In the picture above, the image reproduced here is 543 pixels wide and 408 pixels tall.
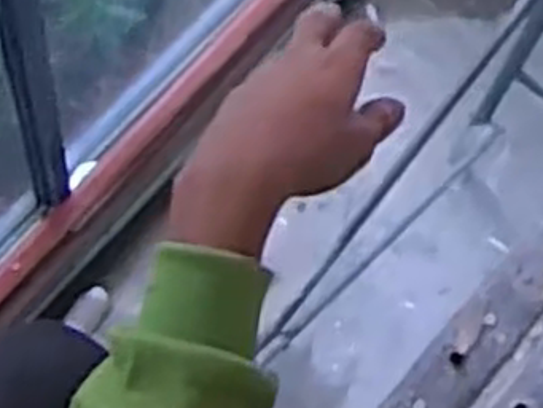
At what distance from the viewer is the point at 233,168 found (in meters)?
0.523

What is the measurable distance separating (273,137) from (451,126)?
220.2 cm

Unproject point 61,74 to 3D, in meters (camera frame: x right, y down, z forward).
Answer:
(-0.444, -0.274, 2.431)

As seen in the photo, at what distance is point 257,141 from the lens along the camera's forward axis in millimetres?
529

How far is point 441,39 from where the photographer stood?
2864 mm

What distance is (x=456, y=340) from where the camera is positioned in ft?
3.322

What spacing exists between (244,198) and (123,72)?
7.207ft

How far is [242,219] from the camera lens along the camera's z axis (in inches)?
20.68

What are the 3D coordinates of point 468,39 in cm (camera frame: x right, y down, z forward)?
(48.0, -40.2, 288.2)

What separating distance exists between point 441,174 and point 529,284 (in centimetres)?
167.3

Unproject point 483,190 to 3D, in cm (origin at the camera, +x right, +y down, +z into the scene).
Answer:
(49.5, -3.1, 275.4)

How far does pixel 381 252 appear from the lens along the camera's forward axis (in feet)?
8.792

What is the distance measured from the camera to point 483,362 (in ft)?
3.318

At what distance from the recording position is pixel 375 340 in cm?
269.9

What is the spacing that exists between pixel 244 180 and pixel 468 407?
0.536m

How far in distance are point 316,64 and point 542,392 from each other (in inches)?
20.28

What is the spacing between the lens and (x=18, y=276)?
251.3cm
